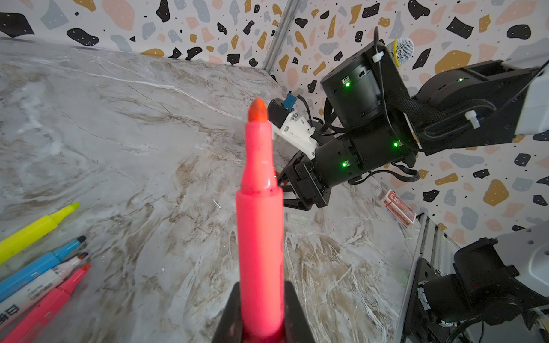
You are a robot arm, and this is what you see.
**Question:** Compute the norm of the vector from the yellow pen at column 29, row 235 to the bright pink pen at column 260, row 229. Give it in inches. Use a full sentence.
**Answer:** A string stretched from the yellow pen at column 29, row 235 to the bright pink pen at column 260, row 229 would measure 10.0 inches.

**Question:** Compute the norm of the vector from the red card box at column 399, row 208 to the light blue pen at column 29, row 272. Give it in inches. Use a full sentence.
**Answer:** A string stretched from the red card box at column 399, row 208 to the light blue pen at column 29, row 272 would measure 25.6 inches.

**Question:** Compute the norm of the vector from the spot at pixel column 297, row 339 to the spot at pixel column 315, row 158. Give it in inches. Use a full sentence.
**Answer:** A string stretched from the spot at pixel column 297, row 339 to the spot at pixel column 315, row 158 would measure 9.1 inches.

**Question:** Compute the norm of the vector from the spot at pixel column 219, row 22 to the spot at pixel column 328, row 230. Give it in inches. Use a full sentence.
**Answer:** A string stretched from the spot at pixel column 219, row 22 to the spot at pixel column 328, row 230 would measure 23.6 inches.

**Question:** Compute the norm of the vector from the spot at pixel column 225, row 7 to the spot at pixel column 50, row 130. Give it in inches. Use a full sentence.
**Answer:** A string stretched from the spot at pixel column 225, row 7 to the spot at pixel column 50, row 130 would measure 20.1 inches.

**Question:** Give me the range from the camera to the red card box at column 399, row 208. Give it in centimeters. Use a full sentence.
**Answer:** In camera coordinates, the red card box at column 399, row 208 has a depth of 53.5 centimeters.

